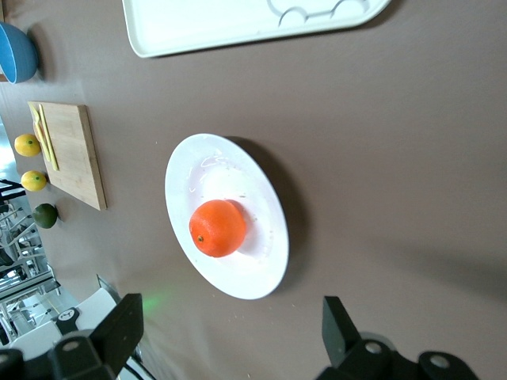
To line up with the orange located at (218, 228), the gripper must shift left.
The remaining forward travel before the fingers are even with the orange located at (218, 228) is 20.3 centimetres.
